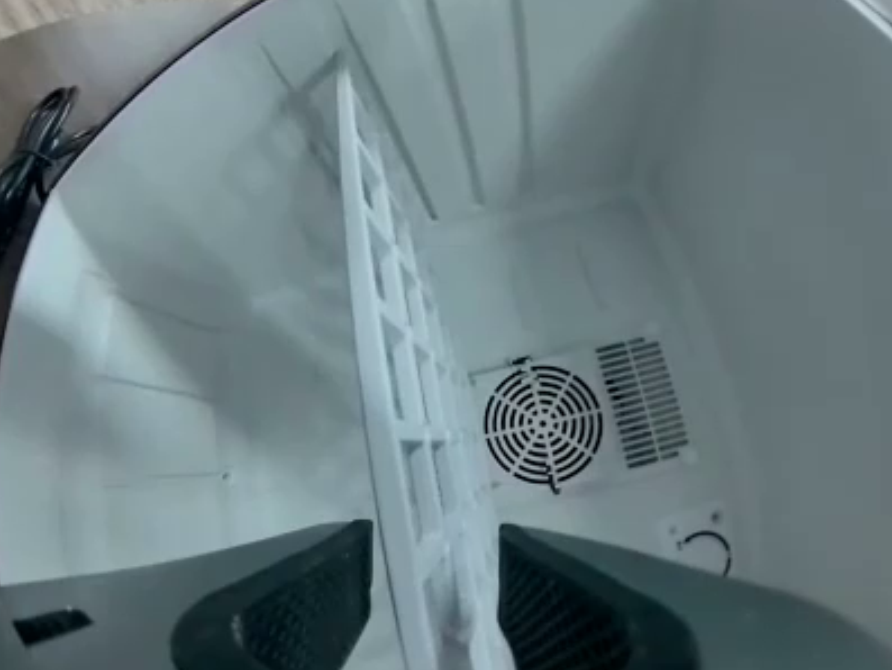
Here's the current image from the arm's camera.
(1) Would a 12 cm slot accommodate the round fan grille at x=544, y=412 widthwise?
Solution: Yes.
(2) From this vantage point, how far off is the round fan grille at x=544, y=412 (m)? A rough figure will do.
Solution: 0.23 m.
